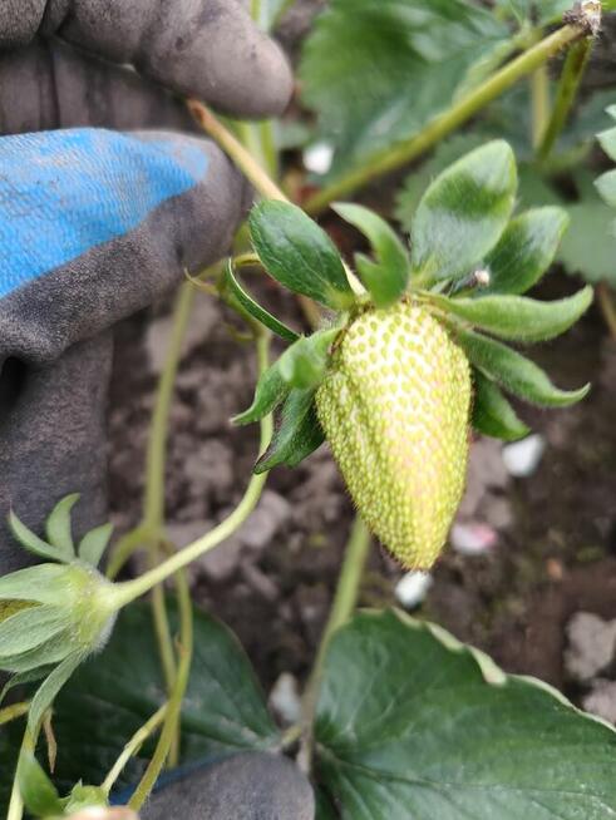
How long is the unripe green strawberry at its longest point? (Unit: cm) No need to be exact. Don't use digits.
Three centimetres.

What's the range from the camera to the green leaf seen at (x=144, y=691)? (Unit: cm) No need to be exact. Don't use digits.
Twenty-five centimetres.

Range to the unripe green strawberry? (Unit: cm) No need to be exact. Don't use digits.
Eighteen centimetres.

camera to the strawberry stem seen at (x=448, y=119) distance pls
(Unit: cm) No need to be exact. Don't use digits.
Twenty-six centimetres.

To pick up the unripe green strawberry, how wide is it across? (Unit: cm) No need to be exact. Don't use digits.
Two centimetres.

